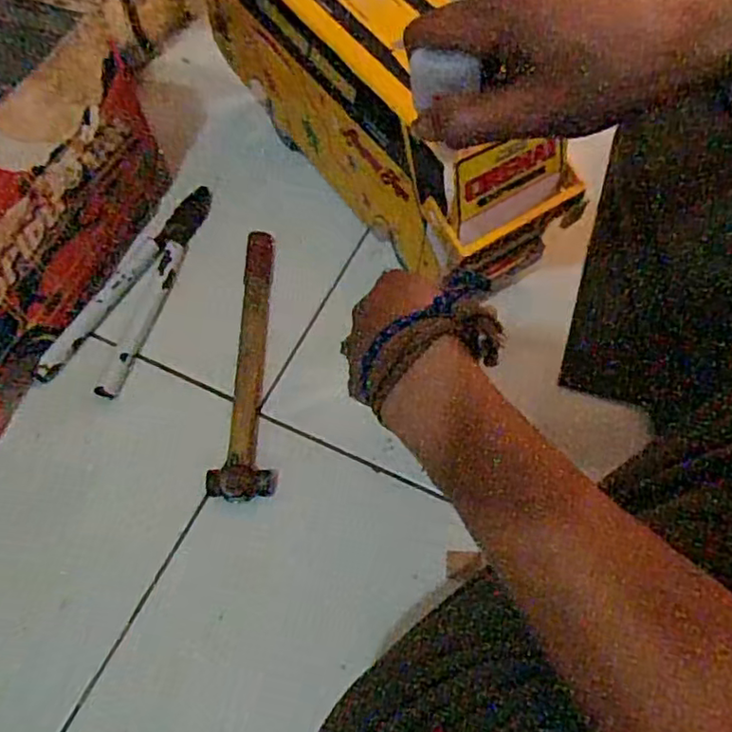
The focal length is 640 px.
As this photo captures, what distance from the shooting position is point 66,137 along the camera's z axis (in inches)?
18.69

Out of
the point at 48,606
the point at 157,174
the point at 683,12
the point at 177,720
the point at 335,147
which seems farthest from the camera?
the point at 157,174

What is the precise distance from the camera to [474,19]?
28.3cm

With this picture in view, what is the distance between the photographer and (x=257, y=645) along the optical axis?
0.425 meters

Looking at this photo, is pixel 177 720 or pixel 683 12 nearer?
pixel 683 12

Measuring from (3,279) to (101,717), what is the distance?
1.004 feet

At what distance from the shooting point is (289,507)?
0.468 m

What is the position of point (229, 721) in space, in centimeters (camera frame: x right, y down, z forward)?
(-8.6, 22.4, 40.2)

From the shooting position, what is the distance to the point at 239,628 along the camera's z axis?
1.408ft

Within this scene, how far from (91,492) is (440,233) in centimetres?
32.4

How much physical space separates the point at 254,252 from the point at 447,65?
298mm

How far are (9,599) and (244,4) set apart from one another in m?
0.483

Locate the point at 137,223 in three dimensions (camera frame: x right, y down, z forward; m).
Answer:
(-0.208, -0.130, 0.580)

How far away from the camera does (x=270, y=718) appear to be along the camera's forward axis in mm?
402

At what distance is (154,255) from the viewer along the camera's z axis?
21.93 inches

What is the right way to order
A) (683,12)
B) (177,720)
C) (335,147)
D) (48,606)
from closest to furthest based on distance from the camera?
(683,12), (177,720), (48,606), (335,147)

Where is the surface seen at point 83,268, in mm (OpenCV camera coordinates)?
(-233, -80, 528)

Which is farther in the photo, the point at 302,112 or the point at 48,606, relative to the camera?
the point at 302,112

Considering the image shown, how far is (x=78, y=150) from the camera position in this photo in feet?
1.588

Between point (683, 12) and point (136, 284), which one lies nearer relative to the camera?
point (683, 12)

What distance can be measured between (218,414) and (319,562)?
14.2cm

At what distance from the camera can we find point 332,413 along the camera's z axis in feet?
1.633

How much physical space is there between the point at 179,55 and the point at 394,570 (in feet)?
1.901
